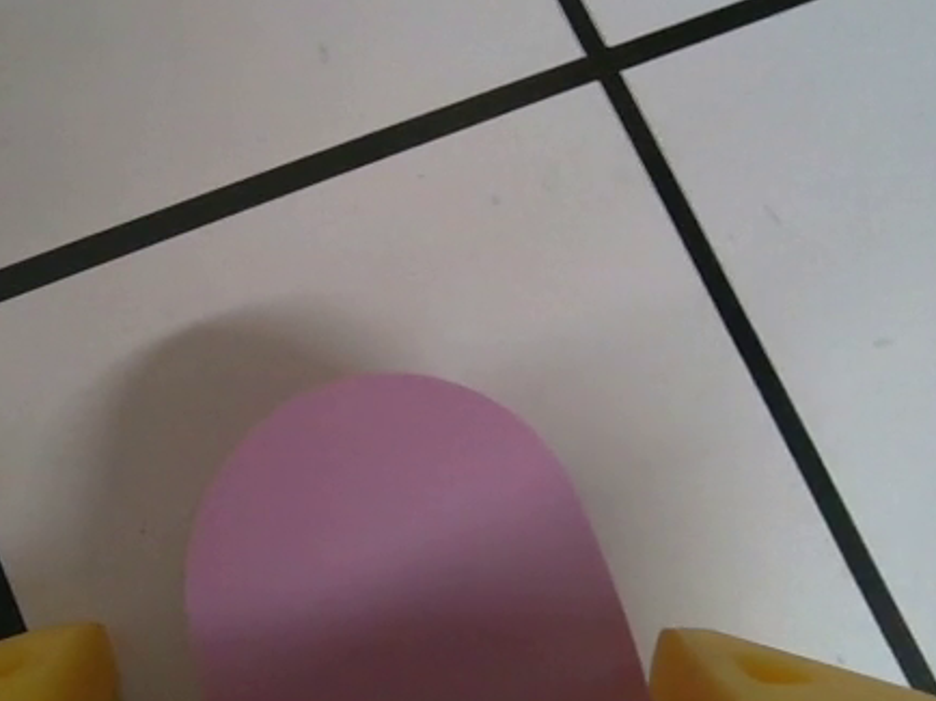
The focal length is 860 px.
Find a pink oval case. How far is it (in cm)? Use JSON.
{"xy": [423, 682], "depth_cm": 7.8}
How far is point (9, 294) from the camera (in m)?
0.102
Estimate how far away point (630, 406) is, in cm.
11.1
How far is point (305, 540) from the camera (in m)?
0.079
